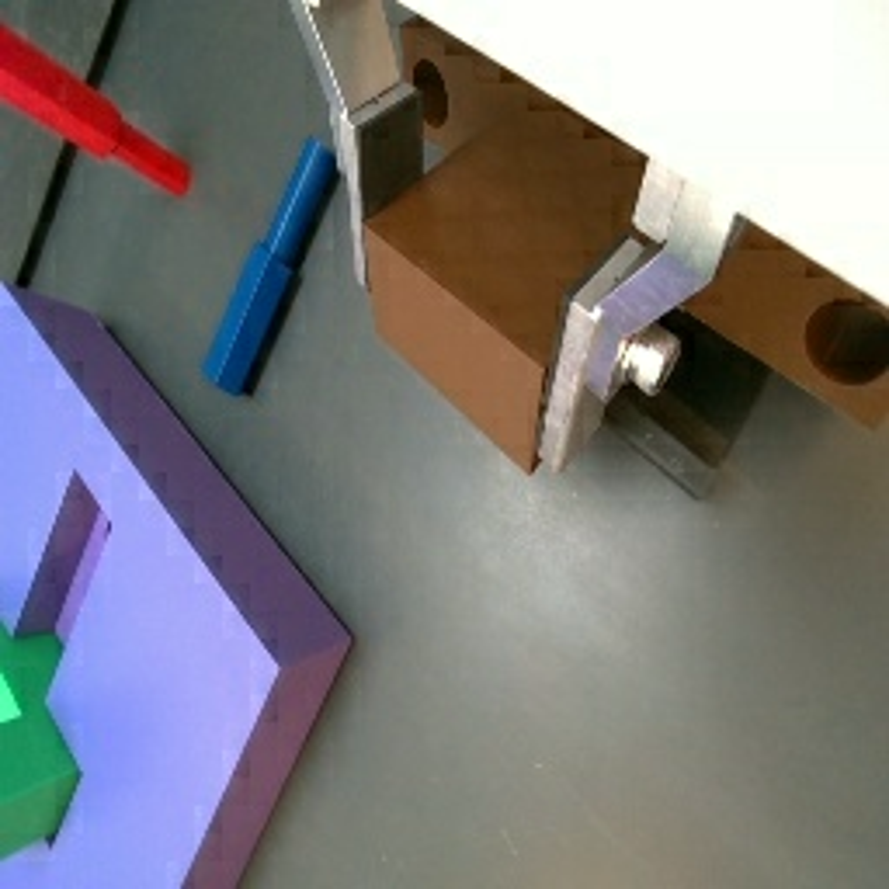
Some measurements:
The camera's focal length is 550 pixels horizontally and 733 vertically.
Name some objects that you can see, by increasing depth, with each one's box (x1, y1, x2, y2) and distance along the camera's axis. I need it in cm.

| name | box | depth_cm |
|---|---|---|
| purple board | [0, 288, 351, 889] | 21.3 |
| green block | [0, 625, 80, 858] | 22.7 |
| red peg | [0, 24, 191, 194] | 23.0 |
| blue peg | [201, 139, 337, 396] | 25.5 |

